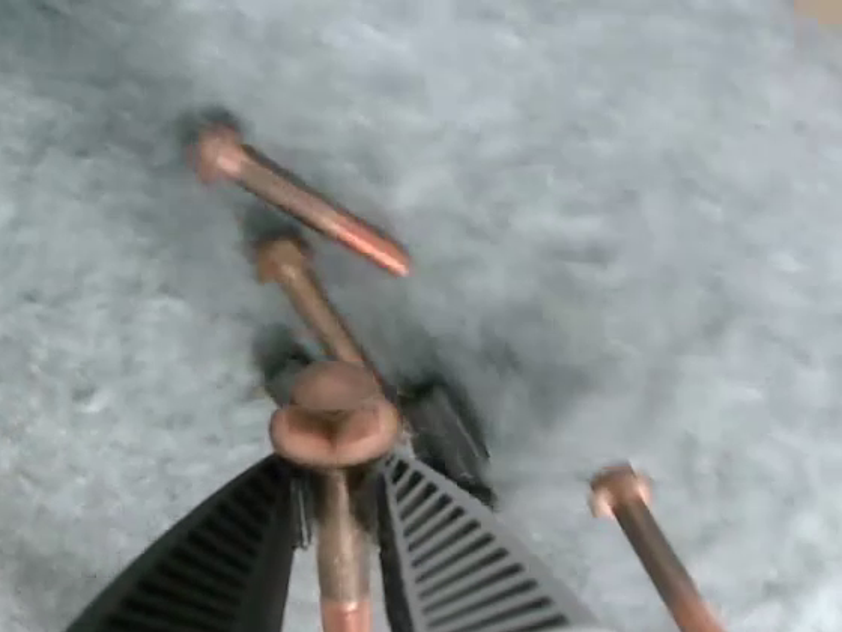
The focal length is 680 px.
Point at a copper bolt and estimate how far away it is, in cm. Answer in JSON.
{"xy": [226, 157], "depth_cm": 20.6}
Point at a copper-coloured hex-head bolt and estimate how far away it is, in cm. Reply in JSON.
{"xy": [620, 489], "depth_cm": 22.6}
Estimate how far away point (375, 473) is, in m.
0.117
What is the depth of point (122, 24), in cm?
20.3
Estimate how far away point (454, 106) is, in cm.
20.9
